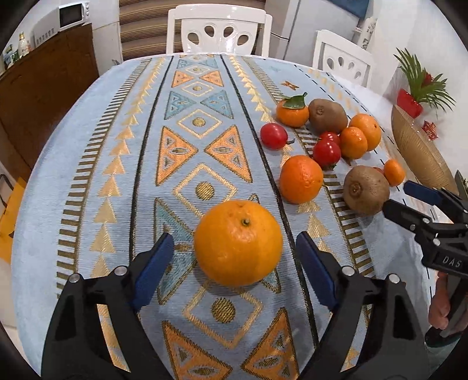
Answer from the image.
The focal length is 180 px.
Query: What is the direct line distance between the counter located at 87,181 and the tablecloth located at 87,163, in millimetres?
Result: 30 millimetres
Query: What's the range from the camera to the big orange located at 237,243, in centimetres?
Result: 9.0 centimetres
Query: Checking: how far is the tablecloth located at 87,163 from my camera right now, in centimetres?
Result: 15.8 centimetres
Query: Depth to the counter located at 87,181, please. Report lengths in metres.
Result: 0.145 metres
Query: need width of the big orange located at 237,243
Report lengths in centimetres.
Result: 5.2 centimetres
